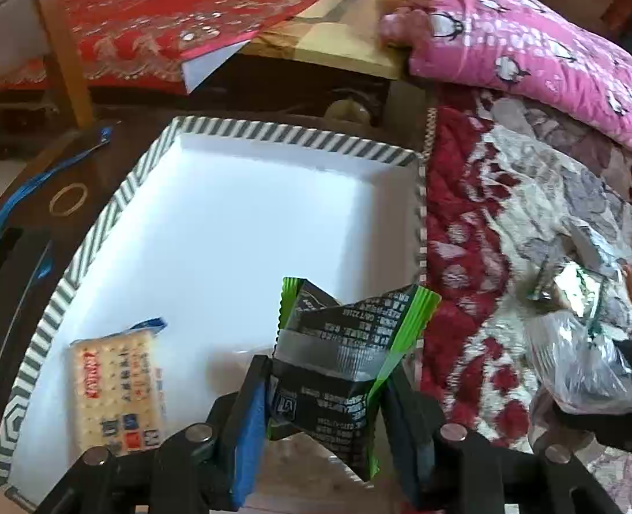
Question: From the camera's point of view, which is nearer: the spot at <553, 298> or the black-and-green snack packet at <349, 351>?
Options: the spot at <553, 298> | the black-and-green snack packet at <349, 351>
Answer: the black-and-green snack packet at <349, 351>

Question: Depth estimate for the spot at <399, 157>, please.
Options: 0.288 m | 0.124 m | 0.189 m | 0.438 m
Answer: 0.288 m

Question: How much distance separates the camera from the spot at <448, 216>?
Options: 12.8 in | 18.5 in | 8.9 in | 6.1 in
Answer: 12.8 in

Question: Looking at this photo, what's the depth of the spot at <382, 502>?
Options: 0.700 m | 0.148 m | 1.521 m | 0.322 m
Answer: 0.148 m

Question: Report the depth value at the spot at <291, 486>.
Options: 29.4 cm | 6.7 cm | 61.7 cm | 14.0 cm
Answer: 14.0 cm

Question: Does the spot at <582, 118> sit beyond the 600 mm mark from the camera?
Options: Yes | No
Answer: No

